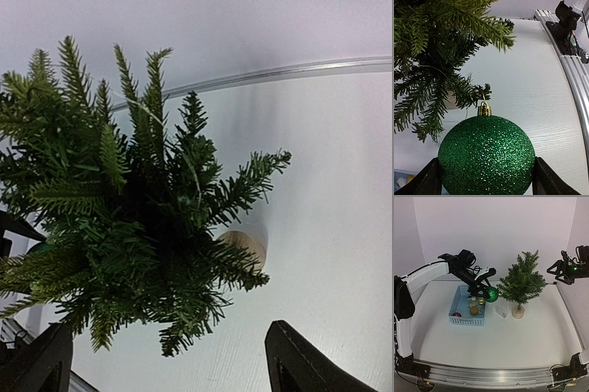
State whether the tree at <119, 212> appears left or right of the gripper.
For the tree at <119, 212>, it's left.
How far ahead of your fingertips is the tree at <119, 212>, counting only the way the gripper faces?
Approx. 3.8 inches.
